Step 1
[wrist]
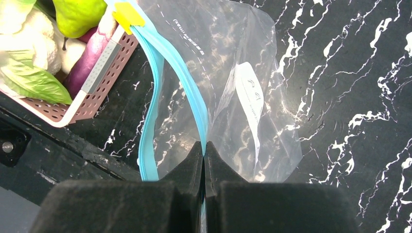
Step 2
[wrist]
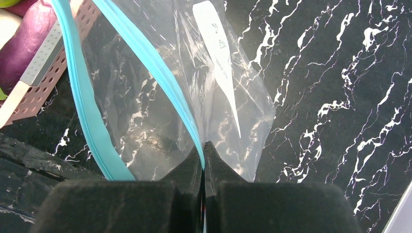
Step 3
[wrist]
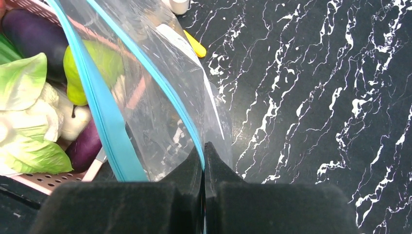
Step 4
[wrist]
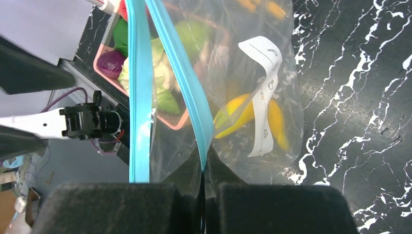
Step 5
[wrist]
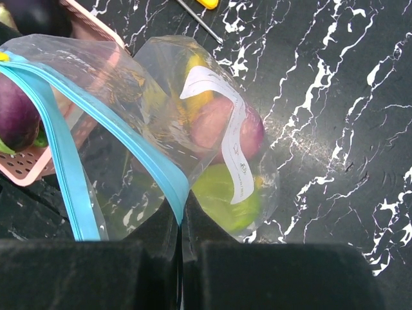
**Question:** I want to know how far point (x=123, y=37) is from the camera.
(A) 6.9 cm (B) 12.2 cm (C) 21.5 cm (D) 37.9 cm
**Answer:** D

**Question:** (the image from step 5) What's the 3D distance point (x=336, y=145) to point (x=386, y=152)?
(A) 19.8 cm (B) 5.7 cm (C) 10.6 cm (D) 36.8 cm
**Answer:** B

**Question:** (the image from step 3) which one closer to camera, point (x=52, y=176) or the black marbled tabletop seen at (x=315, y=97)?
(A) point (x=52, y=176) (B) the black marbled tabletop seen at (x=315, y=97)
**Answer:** A

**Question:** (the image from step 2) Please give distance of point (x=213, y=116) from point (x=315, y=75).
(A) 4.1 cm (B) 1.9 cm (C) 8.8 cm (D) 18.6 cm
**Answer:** D

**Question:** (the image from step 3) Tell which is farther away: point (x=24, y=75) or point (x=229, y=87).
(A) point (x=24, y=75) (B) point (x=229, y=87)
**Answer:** B

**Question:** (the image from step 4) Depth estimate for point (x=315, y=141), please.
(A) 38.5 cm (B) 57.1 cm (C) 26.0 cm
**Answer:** A

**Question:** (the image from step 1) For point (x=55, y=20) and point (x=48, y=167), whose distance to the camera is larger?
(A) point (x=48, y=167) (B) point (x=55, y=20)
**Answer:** A

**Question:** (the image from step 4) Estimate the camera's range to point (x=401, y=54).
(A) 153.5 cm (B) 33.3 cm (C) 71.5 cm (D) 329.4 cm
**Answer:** B

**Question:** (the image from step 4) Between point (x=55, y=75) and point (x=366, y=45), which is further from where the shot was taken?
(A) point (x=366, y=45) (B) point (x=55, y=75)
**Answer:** A

